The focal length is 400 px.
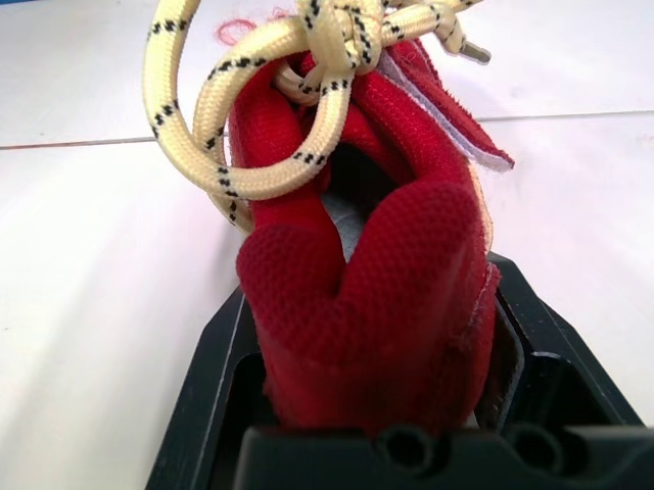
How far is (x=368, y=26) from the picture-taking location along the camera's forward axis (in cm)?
6.5

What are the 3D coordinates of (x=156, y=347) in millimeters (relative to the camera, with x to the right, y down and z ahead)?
(-50, 30, 116)

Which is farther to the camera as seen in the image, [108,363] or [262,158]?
[108,363]

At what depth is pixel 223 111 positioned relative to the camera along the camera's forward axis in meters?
0.07

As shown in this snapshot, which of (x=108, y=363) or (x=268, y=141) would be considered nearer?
(x=268, y=141)

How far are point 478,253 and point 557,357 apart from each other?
21mm

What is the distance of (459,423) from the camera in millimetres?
65

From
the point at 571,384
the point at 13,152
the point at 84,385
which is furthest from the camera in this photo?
the point at 13,152

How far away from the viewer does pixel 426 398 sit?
0.201 ft

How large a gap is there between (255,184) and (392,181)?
0.03 meters

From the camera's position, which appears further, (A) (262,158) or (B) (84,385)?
(B) (84,385)

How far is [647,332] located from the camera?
0.340ft

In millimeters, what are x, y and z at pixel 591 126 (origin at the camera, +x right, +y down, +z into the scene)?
(112, -51, 167)

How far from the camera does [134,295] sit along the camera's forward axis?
0.13 meters

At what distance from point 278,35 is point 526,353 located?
0.07m

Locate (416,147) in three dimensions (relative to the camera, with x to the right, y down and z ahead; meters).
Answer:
(0.015, -0.016, 0.067)

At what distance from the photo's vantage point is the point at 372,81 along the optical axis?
6.9 cm

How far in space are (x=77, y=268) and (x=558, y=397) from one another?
0.481ft

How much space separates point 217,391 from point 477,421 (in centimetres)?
4.4

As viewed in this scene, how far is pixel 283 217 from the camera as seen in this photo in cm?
6.5

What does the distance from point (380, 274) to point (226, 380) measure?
0.03 m

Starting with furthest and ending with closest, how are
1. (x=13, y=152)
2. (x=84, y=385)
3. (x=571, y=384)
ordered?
(x=13, y=152)
(x=84, y=385)
(x=571, y=384)

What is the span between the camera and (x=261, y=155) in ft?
0.22
